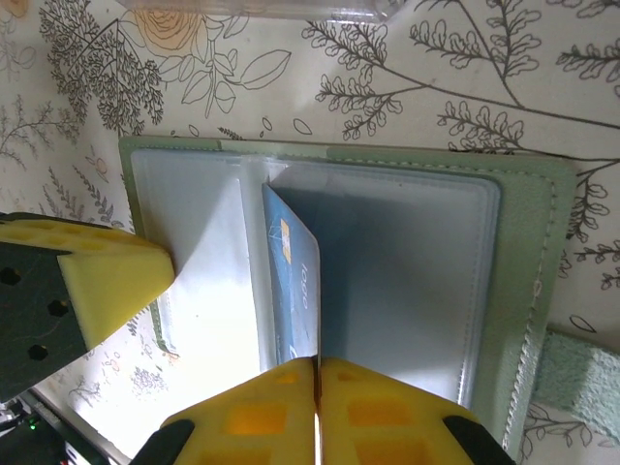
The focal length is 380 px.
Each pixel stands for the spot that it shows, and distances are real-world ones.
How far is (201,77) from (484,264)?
10.6cm

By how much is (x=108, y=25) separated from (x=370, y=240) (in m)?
0.130

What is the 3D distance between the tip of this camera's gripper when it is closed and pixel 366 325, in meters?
0.032

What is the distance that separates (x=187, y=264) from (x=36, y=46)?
128 mm

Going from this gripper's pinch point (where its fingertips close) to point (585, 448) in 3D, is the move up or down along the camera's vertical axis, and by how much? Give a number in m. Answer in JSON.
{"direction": "down", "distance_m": 0.019}

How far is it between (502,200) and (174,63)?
0.375 ft

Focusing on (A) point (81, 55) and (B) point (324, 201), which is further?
(A) point (81, 55)

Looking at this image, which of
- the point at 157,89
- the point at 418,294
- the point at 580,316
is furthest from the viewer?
the point at 157,89

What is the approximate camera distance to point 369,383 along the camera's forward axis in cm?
7.5

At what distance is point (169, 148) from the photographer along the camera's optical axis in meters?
0.147

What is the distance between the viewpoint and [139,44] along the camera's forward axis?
13.7 cm

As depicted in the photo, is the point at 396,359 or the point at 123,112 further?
the point at 123,112

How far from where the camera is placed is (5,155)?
0.239 m

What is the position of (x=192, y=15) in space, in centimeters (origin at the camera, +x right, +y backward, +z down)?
(-3.9, -12.0, -6.9)

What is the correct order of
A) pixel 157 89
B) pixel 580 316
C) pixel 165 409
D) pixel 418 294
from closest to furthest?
1. pixel 580 316
2. pixel 418 294
3. pixel 157 89
4. pixel 165 409

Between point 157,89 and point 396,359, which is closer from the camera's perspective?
point 396,359

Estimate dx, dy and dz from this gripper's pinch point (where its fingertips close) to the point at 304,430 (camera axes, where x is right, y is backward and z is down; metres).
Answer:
(-0.002, 0.034, -0.004)

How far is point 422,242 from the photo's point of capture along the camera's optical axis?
0.334 ft

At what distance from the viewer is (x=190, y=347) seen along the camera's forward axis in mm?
188

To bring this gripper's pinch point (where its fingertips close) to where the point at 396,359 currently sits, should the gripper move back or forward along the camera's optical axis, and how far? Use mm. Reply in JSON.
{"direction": "forward", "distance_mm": 25}

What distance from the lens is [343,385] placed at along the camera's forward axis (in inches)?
2.95

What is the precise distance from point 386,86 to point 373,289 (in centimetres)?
5.7

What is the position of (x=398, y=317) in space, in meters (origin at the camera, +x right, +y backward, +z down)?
(0.026, -0.114, 0.026)

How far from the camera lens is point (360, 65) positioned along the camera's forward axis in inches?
3.76

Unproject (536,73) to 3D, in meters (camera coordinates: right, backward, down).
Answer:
(0.046, -0.076, -0.032)

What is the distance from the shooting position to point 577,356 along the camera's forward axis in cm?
8.9
